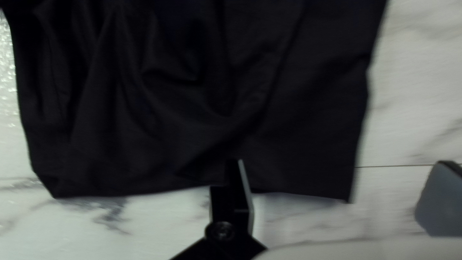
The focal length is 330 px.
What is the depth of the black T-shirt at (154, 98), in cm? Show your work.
Real size ≈ 27.8 cm
Endpoints: (18, 98), (367, 98)
Size in the image = 367 − 18 = 349 px
Distance from the camera = focal length × real size ÷ size in the image = 330 × 27.8 ÷ 349 = 26.3 cm
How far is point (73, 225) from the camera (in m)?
0.284
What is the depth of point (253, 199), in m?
0.300
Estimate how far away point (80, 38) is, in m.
0.247
